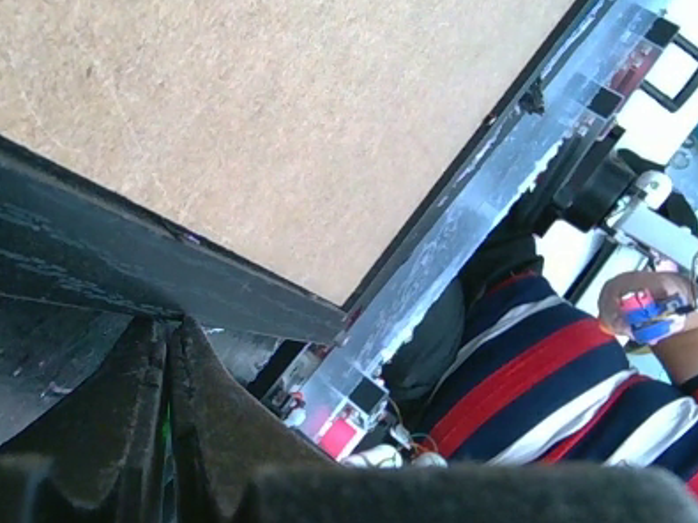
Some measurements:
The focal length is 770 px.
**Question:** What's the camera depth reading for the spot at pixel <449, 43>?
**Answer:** 22.2 centimeters

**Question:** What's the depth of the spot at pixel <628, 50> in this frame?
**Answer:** 86.1 centimeters

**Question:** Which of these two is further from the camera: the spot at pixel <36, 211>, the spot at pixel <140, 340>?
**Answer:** the spot at pixel <140, 340>

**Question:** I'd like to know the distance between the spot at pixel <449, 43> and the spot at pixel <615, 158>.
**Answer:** 110.1 centimeters

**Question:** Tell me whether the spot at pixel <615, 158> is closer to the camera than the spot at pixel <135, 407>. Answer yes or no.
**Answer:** no

